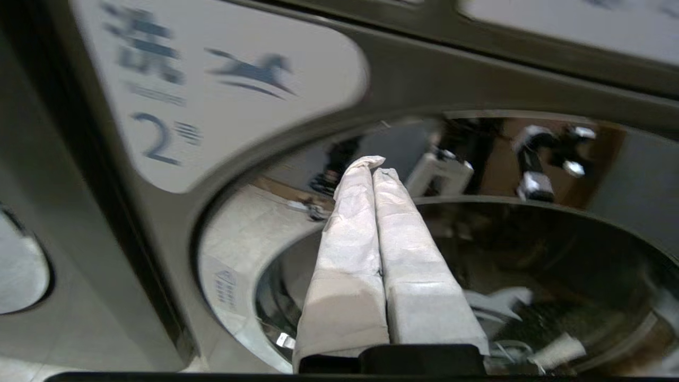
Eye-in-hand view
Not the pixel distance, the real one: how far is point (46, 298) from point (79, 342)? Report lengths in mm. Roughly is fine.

138

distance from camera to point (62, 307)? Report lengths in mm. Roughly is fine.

501

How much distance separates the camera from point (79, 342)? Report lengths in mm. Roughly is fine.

582

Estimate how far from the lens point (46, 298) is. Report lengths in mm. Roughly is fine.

489

